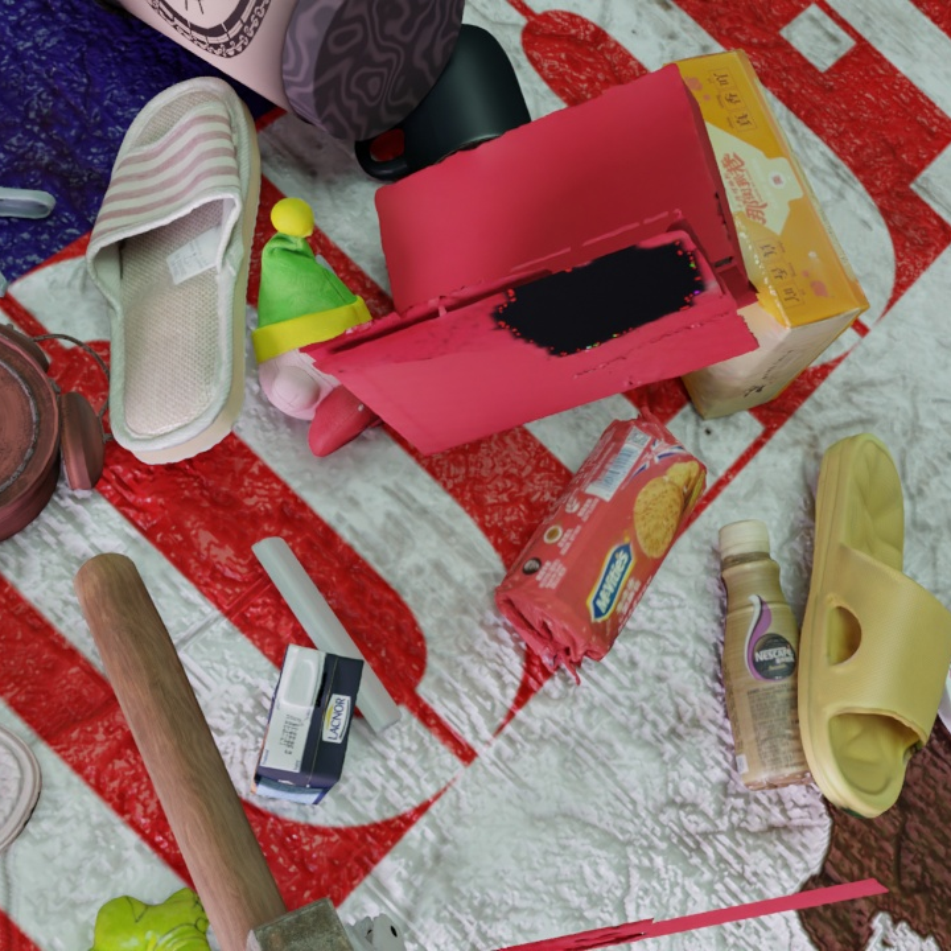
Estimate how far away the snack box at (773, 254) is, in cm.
80.3
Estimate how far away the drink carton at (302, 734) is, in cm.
63.2
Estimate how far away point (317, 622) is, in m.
0.695
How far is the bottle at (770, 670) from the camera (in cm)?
76.1
